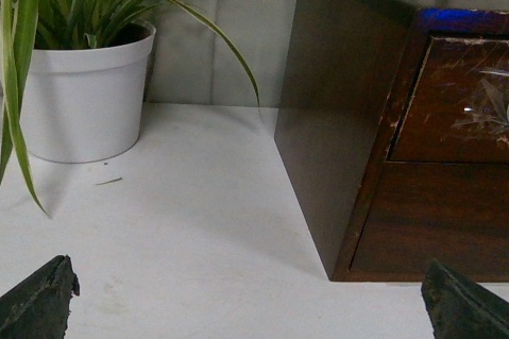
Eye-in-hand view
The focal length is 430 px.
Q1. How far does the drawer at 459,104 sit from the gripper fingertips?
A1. 22.3 centimetres

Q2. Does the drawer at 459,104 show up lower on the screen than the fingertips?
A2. no

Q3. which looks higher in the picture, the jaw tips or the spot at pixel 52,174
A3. the spot at pixel 52,174

